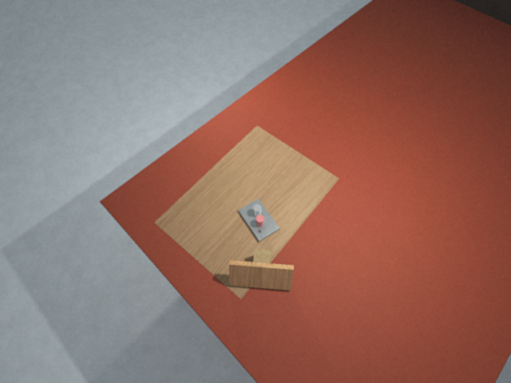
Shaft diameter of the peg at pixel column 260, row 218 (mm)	21mm
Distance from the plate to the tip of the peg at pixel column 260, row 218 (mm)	33mm
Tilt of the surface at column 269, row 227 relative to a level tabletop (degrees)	0°
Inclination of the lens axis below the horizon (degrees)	62°
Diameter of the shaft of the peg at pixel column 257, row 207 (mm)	23mm
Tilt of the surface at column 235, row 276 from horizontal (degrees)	60°
